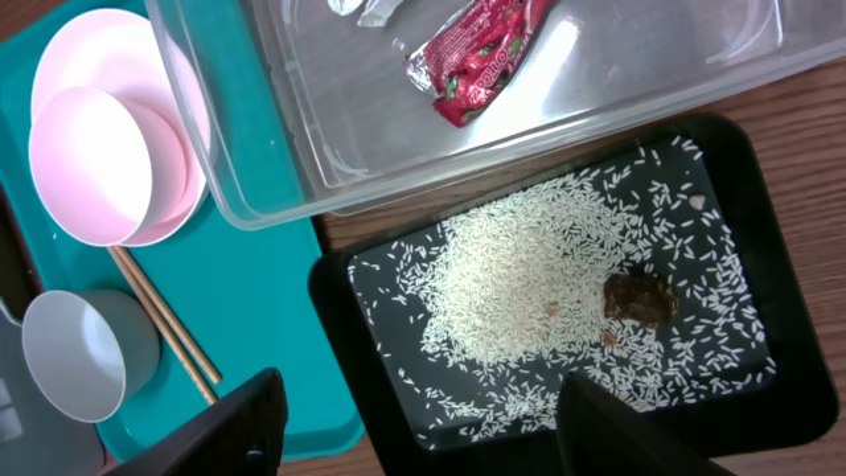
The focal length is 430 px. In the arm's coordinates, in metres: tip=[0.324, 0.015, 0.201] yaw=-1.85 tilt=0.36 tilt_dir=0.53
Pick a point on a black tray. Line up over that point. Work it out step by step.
Black tray: pixel (773, 417)
Going straight down, the gripper lands at: (500, 234)
Offset right in the picture ≈ 0.164 m
Offset up in the picture ≈ -0.097 m
Picture right, in the arm's axes = (cos(yaw), sin(yaw)) = (cos(-1.85), sin(-1.85)) = (-0.276, -0.961)
Picture up, in the arm's axes = (-sin(yaw), cos(yaw)) = (0.961, -0.276)
Move = offset right × picture right + offset up × picture up = 0.164 × (-0.276, -0.961) + (-0.097) × (0.961, -0.276) = (-0.138, -0.131) m
Goal = tip + move = (0.324, 0.015) + (-0.138, -0.131) = (0.186, -0.116) m
Length of the move = √((-0.138)² + (-0.131)²) = 0.190 m
Already lined up (within 0.02 m)? 0.190 ≥ 0.02, so no
